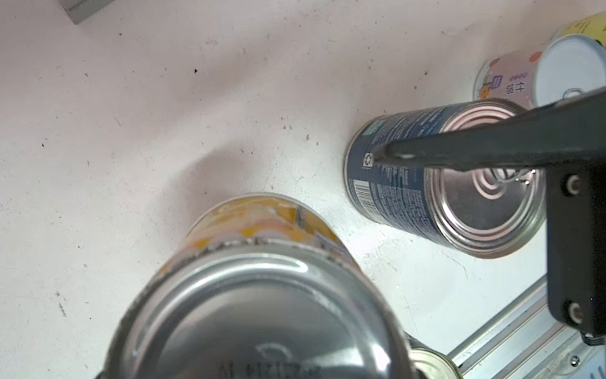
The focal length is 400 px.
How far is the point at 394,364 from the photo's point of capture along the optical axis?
8.4cm

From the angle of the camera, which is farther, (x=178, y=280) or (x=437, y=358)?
(x=437, y=358)

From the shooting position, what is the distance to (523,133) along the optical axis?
106mm

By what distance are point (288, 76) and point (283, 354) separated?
0.841 feet

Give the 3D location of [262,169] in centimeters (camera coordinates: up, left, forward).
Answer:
(1.5, 3.3, 31.1)

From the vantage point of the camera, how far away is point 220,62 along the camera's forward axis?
0.962 feet

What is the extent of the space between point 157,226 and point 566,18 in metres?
0.404

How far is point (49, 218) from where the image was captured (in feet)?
0.865

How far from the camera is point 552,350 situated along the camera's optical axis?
0.414 metres

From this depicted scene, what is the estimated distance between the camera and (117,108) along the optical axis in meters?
0.272

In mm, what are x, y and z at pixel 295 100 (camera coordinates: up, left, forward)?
(66, 7, 315)

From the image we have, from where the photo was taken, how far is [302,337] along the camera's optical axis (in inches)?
3.23

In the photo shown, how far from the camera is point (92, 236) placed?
274 mm

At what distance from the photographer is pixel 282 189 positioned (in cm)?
31.8

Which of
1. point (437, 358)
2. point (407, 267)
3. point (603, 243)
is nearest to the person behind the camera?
point (603, 243)

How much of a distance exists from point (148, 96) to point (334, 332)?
246mm

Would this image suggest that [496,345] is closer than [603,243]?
No

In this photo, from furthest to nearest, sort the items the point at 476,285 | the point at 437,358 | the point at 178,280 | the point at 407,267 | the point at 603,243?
the point at 476,285 → the point at 407,267 → the point at 437,358 → the point at 603,243 → the point at 178,280

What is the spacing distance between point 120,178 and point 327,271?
9.43 inches

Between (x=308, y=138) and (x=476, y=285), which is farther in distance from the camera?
(x=476, y=285)

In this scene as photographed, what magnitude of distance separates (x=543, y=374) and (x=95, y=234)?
416mm

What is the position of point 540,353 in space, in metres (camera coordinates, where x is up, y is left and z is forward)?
(-0.141, -0.217, 0.410)

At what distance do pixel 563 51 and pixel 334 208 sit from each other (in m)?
0.200
